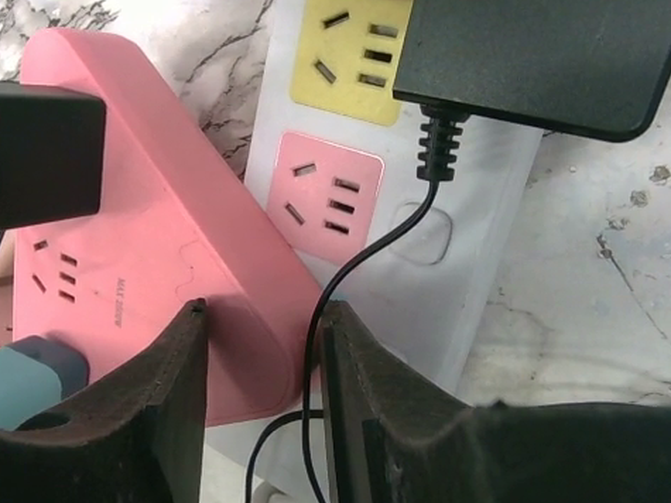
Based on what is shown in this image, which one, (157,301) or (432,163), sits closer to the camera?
(432,163)

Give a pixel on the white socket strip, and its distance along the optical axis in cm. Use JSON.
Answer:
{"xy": [438, 269], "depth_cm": 16.1}

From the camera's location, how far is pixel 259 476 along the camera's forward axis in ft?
0.650

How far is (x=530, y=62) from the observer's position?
91 mm

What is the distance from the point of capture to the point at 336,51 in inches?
5.72

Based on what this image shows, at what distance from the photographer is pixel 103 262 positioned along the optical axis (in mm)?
161

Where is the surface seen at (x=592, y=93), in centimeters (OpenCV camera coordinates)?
(4.0, -2.5, 8.8)

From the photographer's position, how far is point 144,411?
0.077 metres

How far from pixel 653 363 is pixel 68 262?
17.4 centimetres

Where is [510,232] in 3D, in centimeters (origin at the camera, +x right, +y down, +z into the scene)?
(5.1, -0.6, 16.6)

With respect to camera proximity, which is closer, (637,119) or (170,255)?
(637,119)

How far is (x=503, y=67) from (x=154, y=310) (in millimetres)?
112

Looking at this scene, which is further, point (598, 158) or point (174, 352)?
point (598, 158)

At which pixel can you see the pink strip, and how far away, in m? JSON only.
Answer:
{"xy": [154, 225], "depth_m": 0.149}

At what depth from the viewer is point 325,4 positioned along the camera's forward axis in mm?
144

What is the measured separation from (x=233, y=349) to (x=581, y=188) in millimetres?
105

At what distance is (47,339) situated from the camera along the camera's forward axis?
177 millimetres

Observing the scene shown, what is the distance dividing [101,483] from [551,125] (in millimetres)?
83

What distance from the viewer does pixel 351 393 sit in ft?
0.289
